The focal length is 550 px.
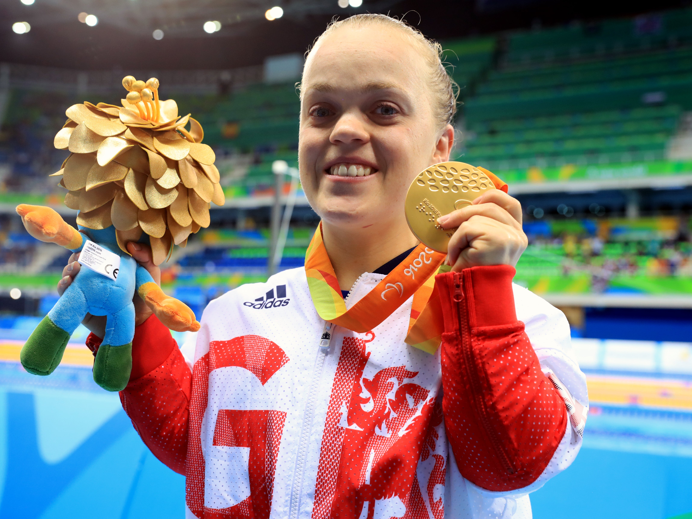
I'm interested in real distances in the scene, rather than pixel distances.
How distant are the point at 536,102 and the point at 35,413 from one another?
45.2 ft

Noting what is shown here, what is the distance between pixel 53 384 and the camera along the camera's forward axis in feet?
14.0

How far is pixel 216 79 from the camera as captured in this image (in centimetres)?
1951

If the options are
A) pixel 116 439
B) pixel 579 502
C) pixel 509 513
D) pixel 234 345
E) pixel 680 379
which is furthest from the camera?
pixel 680 379

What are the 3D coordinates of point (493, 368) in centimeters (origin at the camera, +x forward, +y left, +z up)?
(64, -17, -13)

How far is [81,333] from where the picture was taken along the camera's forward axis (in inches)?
279

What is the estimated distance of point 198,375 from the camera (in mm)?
952

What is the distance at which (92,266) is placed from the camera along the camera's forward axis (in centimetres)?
79

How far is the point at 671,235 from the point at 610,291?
2.46m

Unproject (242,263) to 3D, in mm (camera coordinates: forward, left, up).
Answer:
(13235, 2522, -108)

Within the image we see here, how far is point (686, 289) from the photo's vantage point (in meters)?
9.35

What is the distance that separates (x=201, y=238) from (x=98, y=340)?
15.5 metres

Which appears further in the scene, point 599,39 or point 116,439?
point 599,39

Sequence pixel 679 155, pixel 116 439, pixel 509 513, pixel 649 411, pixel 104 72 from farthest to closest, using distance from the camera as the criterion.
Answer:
pixel 104 72, pixel 679 155, pixel 649 411, pixel 116 439, pixel 509 513

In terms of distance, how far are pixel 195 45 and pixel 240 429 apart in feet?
61.9

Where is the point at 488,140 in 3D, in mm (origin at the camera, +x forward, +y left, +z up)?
(13544, -3497, 2918)

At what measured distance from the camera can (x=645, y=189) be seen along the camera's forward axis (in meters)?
11.9

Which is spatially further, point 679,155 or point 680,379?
point 679,155

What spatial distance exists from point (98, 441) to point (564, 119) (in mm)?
13226

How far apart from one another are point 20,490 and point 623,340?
851 cm

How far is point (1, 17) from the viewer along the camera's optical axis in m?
15.2

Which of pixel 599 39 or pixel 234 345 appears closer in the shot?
pixel 234 345

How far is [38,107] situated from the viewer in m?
18.6
